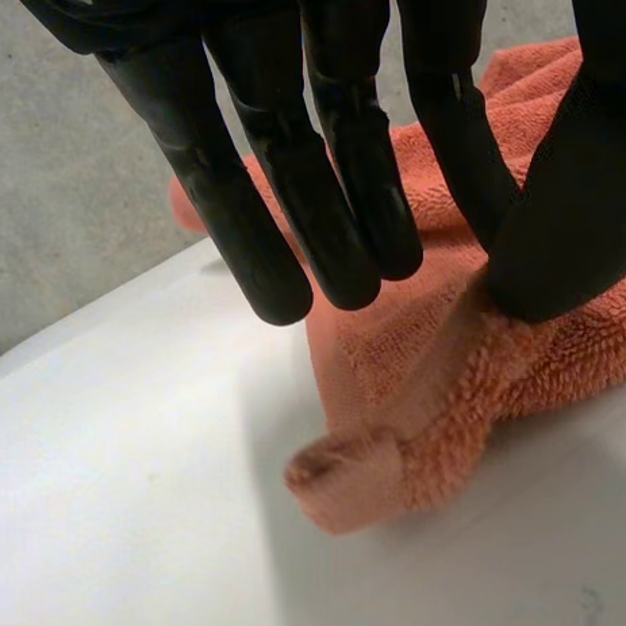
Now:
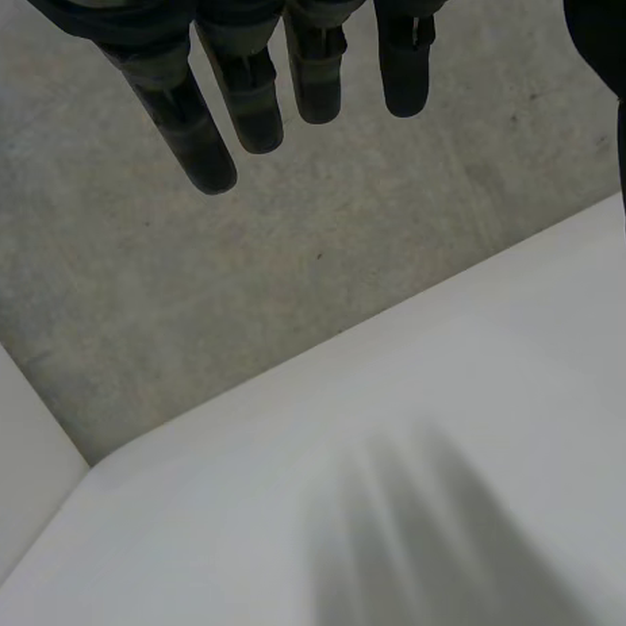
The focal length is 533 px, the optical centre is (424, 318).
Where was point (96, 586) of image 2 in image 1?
out of view
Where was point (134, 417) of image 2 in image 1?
[34, 305]
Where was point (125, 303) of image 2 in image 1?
out of view
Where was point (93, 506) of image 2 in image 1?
out of view
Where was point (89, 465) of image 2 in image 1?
out of view
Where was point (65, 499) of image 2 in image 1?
out of view
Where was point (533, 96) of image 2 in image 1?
out of view
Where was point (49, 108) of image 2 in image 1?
out of view
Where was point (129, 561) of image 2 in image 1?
[22, 443]
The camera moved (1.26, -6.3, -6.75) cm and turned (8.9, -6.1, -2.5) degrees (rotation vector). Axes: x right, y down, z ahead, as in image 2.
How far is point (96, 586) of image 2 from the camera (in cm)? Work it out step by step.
In image 1: out of view, so can't triangulate
Estimated depth ~ 34.1 cm
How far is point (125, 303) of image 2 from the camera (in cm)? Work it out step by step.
In image 1: out of view, so can't triangulate
Estimated depth ~ 60.9 cm
